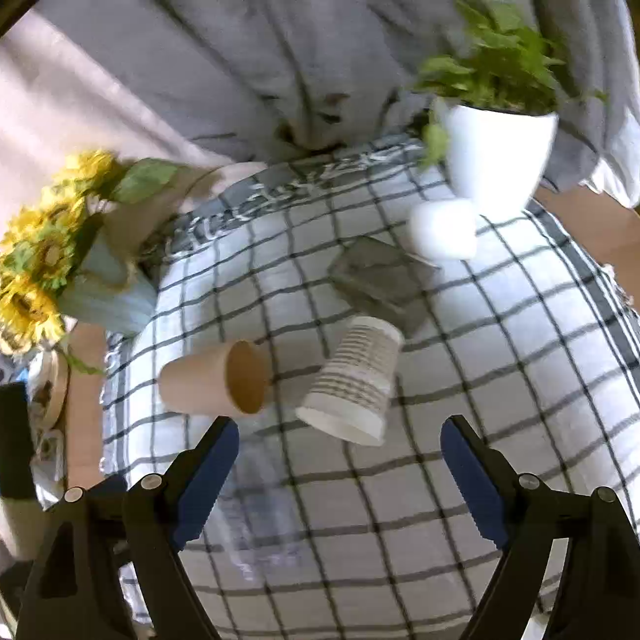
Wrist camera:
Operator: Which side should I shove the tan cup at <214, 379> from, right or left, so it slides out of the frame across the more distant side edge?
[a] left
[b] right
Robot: a
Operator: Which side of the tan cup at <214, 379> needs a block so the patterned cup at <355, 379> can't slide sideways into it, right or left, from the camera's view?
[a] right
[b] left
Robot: a
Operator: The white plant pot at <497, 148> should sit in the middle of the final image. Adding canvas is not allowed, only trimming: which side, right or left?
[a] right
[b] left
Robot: b
